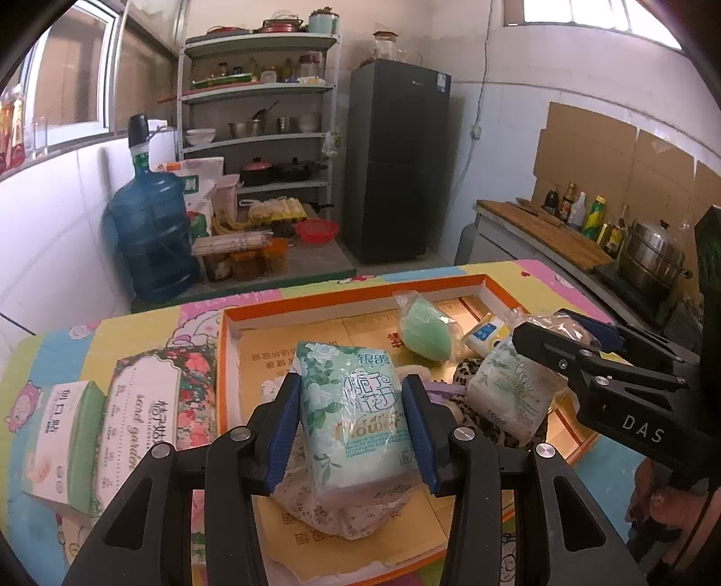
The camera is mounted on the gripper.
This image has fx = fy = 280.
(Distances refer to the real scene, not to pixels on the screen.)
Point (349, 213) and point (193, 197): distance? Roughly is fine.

128cm

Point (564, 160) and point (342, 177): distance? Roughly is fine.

159cm

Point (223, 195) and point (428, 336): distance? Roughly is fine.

122cm

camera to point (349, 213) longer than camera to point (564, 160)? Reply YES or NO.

YES

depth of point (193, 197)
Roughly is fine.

95cm

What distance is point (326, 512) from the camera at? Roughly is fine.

12cm

